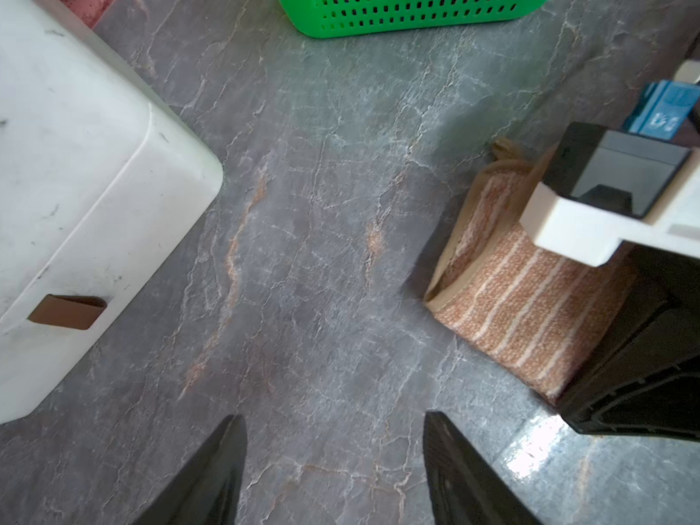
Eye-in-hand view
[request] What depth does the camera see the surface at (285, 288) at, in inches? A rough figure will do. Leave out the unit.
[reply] 9
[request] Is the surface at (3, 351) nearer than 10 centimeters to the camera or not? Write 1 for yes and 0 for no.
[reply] 0
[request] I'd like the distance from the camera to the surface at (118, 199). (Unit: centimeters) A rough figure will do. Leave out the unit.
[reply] 17
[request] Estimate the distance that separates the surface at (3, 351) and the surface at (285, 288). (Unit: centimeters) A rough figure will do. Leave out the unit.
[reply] 18
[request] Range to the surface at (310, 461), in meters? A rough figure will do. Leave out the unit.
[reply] 0.20
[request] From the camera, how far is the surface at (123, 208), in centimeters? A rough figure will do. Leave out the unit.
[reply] 18
